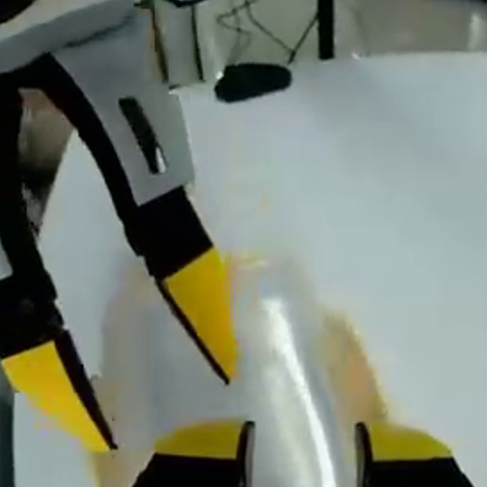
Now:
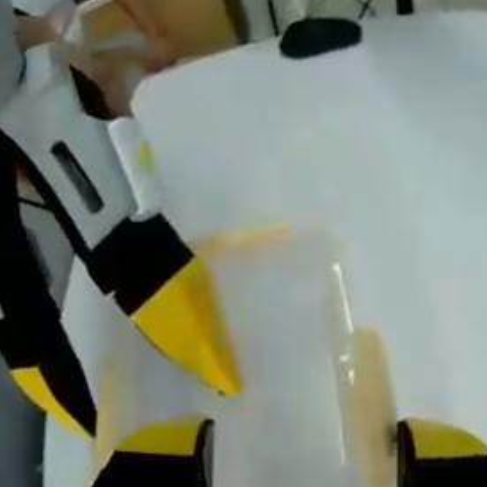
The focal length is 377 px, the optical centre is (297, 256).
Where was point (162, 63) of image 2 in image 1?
hidden
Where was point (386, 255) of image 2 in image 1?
[338, 277]
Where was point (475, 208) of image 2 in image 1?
[412, 232]
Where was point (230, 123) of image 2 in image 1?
hidden
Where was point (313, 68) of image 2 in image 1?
[250, 111]
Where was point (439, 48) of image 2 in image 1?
[367, 90]
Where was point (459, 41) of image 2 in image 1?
[385, 83]
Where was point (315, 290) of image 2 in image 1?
[277, 314]
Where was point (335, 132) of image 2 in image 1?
[277, 170]
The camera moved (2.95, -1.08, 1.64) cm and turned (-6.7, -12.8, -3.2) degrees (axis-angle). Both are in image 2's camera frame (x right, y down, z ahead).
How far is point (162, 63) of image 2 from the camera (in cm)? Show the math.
Same point in image 1: hidden, so can't triangulate
Estimated depth ≈ 80.9 cm
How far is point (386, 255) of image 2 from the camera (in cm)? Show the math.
Same point in image 1: (338, 277)
Lens distortion: small
Corrected for the turn = (338, 277) rotated by (6.7, 12.8, 3.2) degrees = (427, 237)
Parallax in x = 427 − 386 = 41 px
Pixels from centre = 427 − 297 = 130 px
Depth = (focal length × move right − pixels from centre × move ahead) / parallax = (377 × 2.95 − 130 × 1.64) / 41 = (1112.15 − 213.2) / 41 = 898.95 / 41 = 21.9 cm
